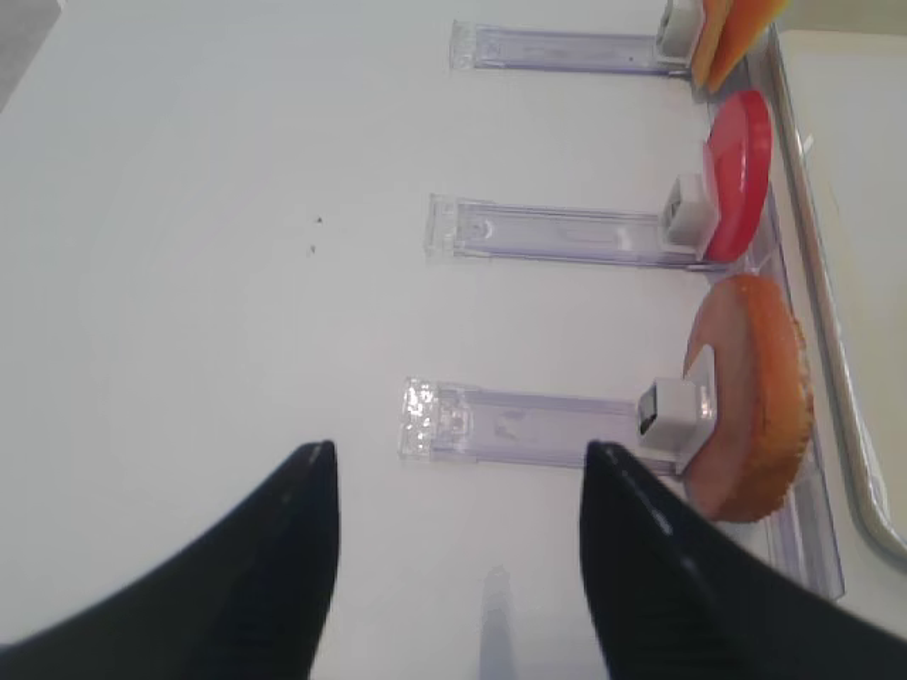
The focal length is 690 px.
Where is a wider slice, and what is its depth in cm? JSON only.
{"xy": [739, 478], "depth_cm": 24.2}
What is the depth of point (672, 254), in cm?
37.3
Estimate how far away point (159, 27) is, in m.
0.48
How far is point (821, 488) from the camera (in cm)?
30.8
